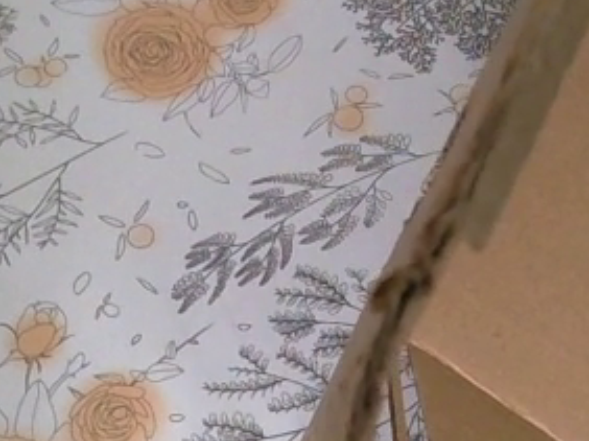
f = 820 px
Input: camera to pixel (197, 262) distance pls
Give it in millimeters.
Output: 284 mm
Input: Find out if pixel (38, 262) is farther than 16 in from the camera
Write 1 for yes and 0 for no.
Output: 0
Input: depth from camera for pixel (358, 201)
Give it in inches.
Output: 11.7 in
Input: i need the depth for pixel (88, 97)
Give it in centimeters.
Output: 30.9 cm
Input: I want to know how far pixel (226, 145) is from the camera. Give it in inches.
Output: 12.0 in
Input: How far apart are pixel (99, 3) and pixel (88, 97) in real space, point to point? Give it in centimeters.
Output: 4.3 cm
